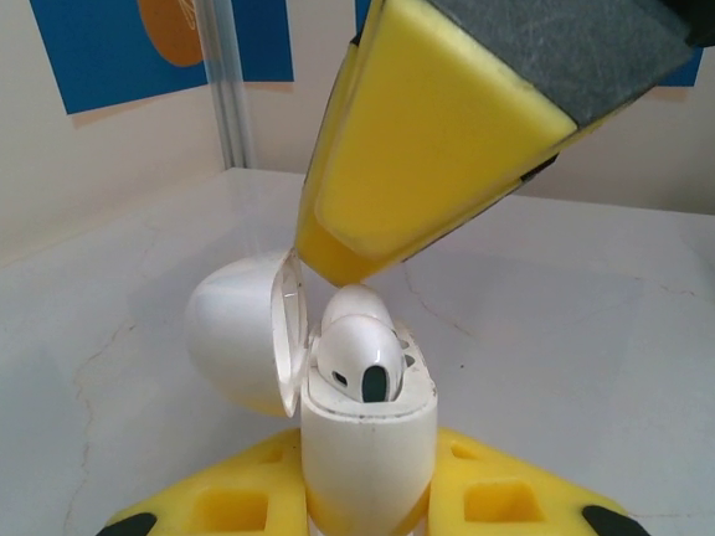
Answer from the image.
range to the spot at pixel (339,199) (mm) = 81
the white charging case seen at (369,457) depth (mm) = 63
farther from viewpoint the spot at pixel (340,15) vs the table seen at (608,340) = spot at pixel (340,15)
